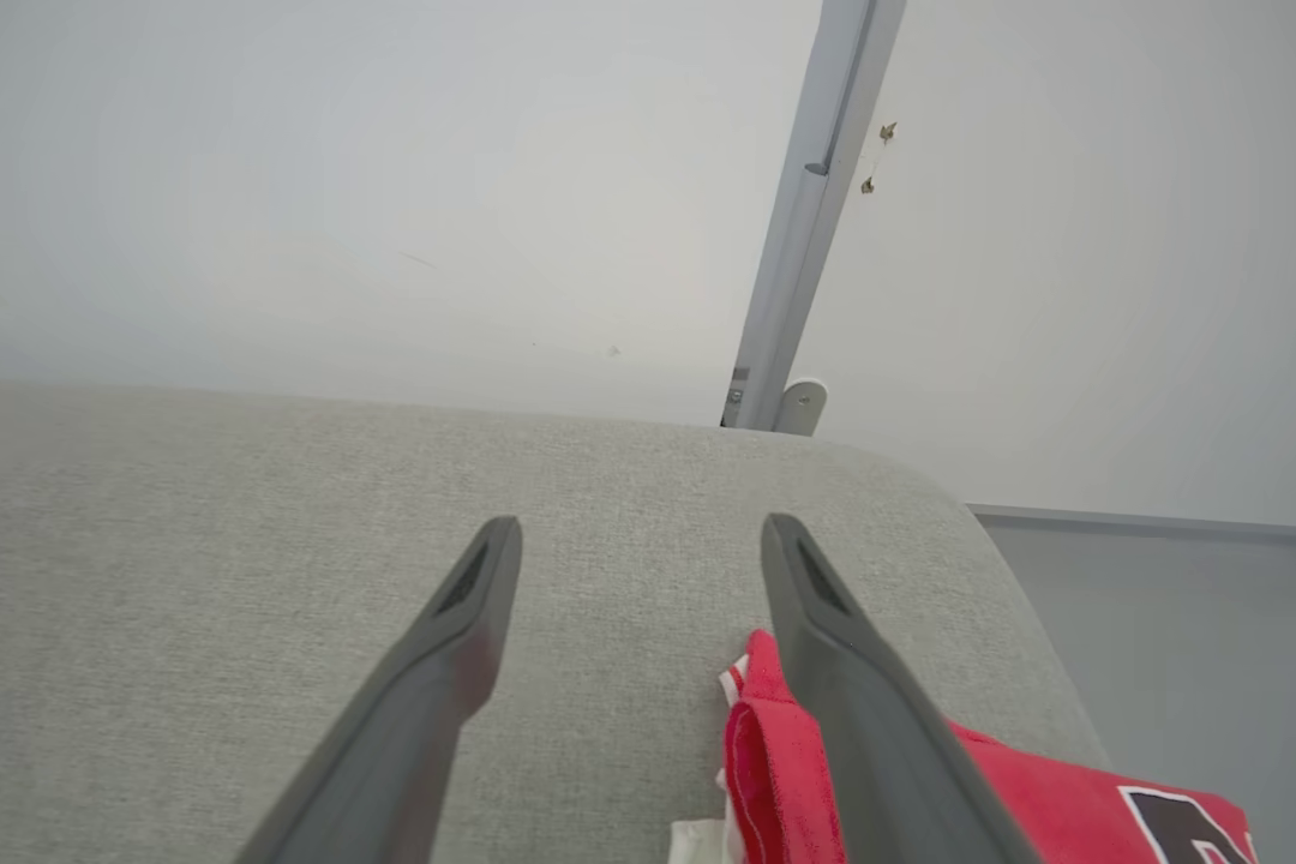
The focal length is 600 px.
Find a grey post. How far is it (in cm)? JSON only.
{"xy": [808, 216], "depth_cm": 42.1}
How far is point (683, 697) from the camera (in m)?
0.23
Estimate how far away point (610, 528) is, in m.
0.30
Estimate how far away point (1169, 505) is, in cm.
69.4
